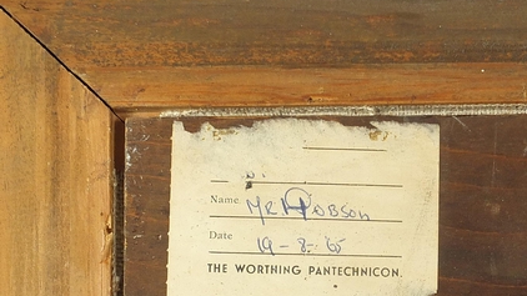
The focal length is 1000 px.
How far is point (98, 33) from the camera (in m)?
0.30
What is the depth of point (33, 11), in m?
0.30
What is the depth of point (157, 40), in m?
0.30
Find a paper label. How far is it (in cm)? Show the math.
Location: (305, 216)
Edges: (170, 221), (437, 211)
Size in the image = sqrt((437 - 170)^2 + (221 - 211)^2) = 267 px
True size ≈ 8.0 cm
Distance from the camera = focal length * true size / size in the image = 1000 * 8.0 / 267 = 30.0 cm
